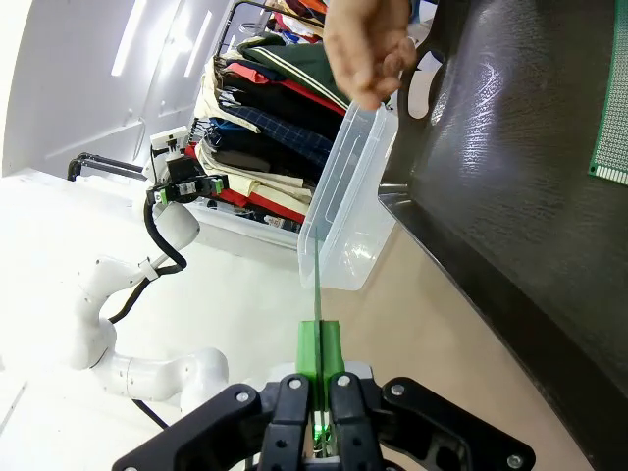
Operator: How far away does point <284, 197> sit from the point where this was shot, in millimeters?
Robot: 1885 millimeters
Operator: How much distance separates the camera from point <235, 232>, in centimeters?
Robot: 203.9 centimeters
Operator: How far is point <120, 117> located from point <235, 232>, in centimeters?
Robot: 215.3 centimeters
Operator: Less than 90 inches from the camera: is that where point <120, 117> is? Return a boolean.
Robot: false
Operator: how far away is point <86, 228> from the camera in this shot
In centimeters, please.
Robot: 169.6 centimeters
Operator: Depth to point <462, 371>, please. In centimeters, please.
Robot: 30.6 centimeters
